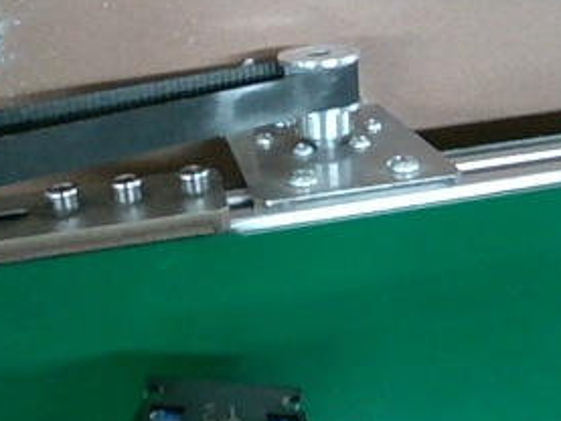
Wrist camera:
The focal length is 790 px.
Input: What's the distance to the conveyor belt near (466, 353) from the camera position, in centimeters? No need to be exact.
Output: 20
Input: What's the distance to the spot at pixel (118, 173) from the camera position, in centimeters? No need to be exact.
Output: 19
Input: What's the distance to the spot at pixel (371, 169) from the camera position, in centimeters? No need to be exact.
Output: 19
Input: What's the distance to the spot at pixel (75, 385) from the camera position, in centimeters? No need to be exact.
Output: 18
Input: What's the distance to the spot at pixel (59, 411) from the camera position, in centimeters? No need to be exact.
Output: 18
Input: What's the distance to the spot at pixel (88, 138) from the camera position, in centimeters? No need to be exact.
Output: 17
